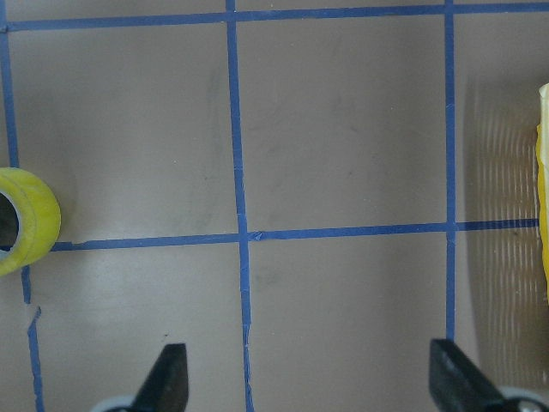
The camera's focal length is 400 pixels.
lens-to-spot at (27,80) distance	16.6 in
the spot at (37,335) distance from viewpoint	17.8 in
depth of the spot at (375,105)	17.2 in
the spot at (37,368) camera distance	17.9 in
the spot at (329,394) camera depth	18.5 in
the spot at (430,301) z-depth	18.2 in
